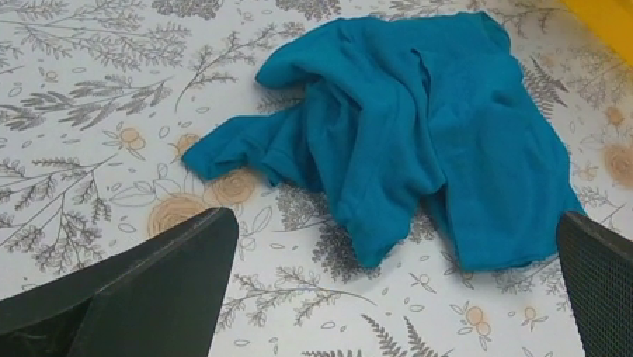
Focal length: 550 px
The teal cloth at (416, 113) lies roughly 21.4 cm from the fingertips.
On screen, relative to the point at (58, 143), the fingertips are lower.
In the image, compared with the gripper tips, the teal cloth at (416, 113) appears higher.
